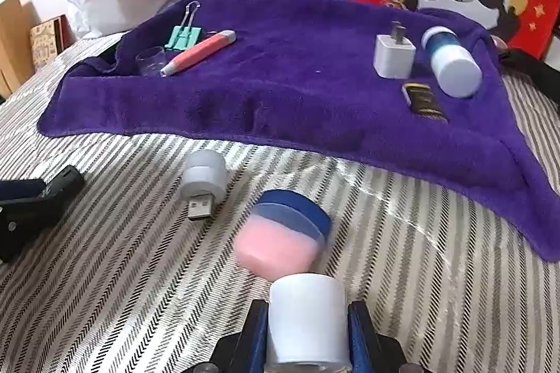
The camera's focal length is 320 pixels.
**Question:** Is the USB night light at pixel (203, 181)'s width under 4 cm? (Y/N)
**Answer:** Y.

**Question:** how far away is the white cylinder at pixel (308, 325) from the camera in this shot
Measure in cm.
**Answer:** 9.5 cm from the camera.

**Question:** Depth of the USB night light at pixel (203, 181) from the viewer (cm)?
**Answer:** Its depth is about 14.3 cm.

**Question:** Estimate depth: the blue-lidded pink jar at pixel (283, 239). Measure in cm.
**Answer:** Depth: 12.9 cm.

